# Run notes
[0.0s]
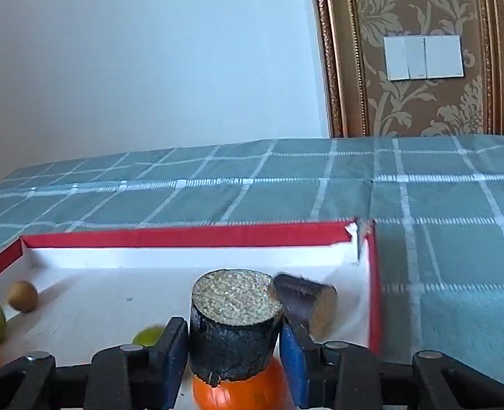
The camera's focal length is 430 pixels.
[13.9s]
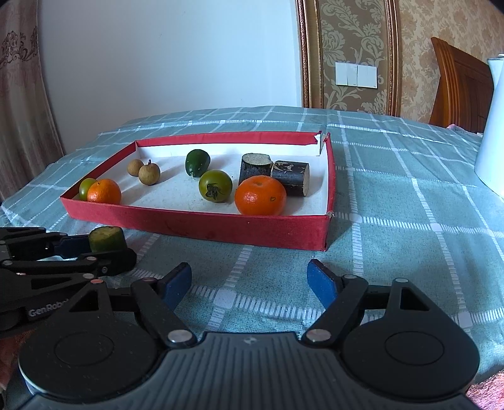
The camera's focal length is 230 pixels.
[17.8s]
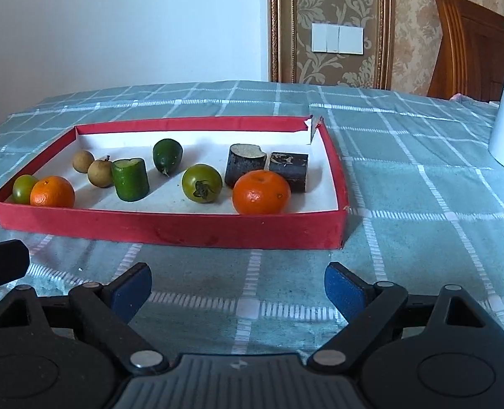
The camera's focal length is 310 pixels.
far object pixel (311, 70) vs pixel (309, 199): pixel (311, 70)
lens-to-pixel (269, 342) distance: 0.16m
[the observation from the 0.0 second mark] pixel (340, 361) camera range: 0.09m
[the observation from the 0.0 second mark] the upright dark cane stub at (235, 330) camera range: 0.12m
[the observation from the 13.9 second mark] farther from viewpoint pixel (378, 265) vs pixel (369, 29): pixel (369, 29)
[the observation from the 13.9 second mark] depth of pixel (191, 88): 0.85m
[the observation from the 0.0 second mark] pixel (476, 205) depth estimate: 0.38m
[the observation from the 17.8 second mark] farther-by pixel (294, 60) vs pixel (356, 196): 0.57m
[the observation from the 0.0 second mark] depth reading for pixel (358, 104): 0.83m
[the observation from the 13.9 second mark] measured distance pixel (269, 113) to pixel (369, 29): 0.59m
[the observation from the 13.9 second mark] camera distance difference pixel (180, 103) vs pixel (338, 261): 0.72m
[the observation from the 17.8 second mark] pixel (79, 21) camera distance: 0.74m
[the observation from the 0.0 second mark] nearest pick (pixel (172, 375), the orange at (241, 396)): pixel (172, 375)
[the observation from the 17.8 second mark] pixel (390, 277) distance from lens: 0.20m
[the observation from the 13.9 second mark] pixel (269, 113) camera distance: 0.56m
